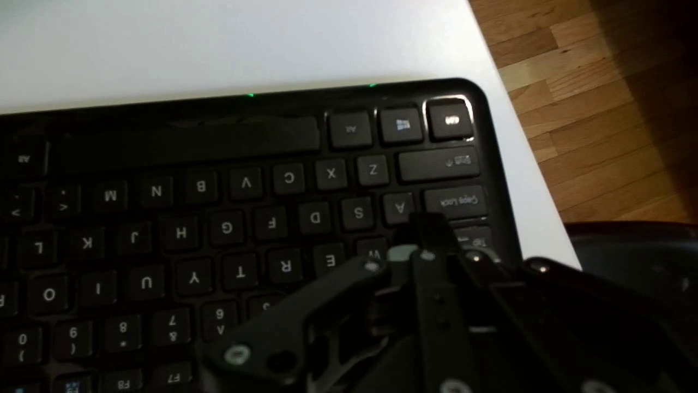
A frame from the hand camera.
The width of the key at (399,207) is 13 mm.
